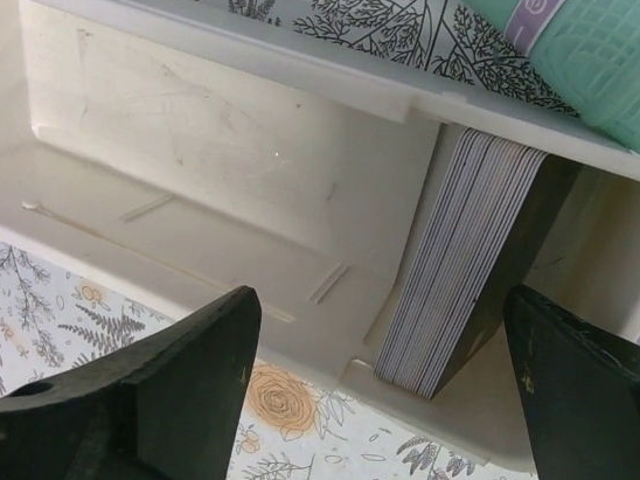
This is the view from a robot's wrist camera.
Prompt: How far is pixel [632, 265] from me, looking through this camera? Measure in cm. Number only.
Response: 11.5

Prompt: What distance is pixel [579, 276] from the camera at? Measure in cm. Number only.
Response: 15.5

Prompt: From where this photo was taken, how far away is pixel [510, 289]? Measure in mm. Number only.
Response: 145

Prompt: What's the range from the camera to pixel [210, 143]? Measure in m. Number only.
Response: 0.216

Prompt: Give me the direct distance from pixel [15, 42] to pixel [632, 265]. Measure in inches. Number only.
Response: 10.1

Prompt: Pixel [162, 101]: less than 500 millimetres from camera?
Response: yes

